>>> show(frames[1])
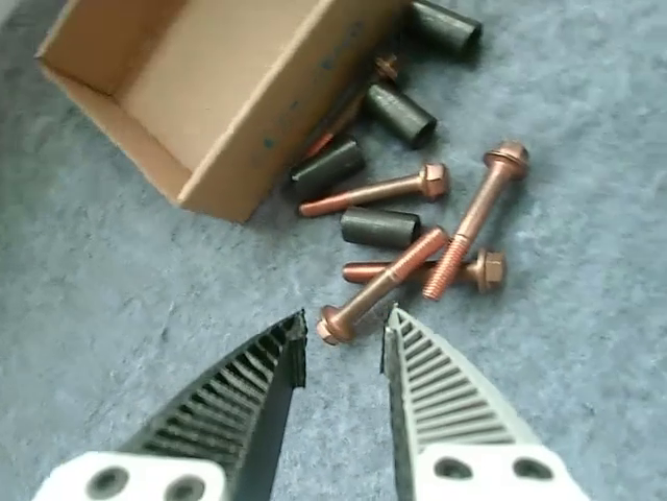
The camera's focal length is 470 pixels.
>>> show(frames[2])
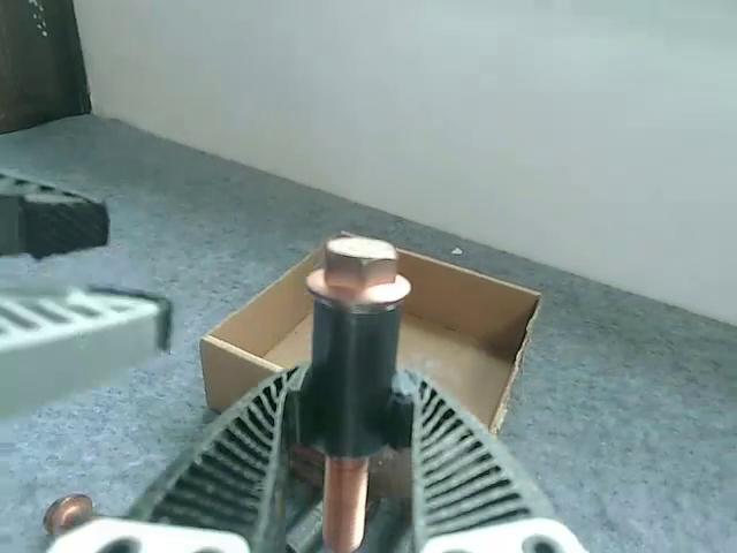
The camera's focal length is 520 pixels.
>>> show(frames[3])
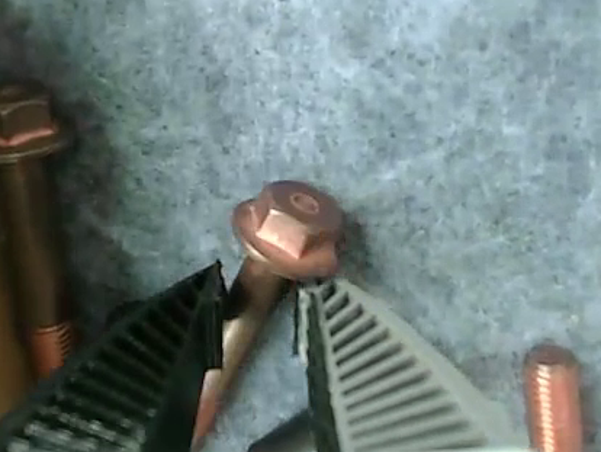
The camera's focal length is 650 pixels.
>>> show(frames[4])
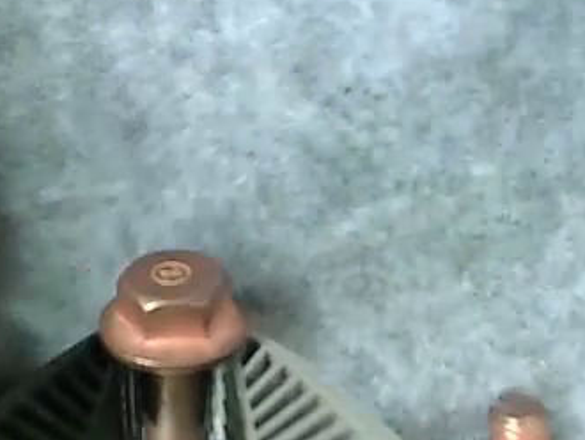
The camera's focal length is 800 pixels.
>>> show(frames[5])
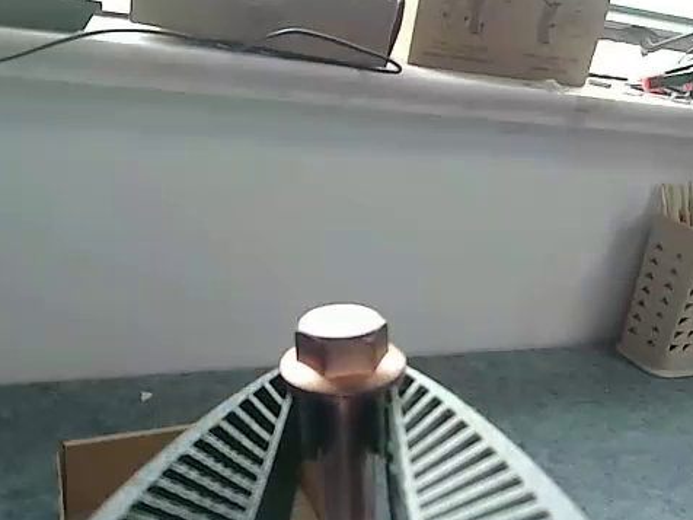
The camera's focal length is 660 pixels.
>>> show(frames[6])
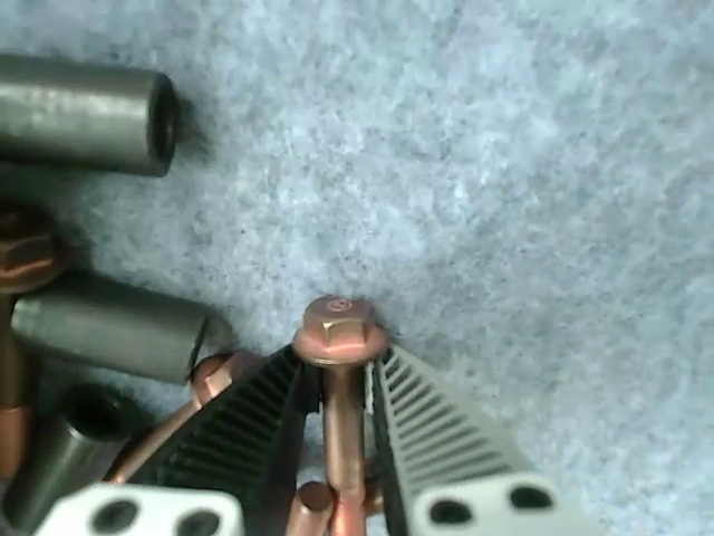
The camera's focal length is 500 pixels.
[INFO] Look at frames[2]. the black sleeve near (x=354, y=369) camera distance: 10.4cm.
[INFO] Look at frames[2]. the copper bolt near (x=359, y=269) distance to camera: 9.9cm.
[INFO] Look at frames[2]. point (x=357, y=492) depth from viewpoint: 11.9cm.
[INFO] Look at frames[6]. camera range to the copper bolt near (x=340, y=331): 10.5cm.
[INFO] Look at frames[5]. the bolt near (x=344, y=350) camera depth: 11.7cm.
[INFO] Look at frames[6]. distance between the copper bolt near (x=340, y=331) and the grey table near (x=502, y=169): 4.7cm.
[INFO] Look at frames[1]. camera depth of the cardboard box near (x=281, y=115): 22.0cm.
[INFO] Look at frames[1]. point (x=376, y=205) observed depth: 23.2cm.
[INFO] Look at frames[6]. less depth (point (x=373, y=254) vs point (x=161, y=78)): Point (x=161, y=78).
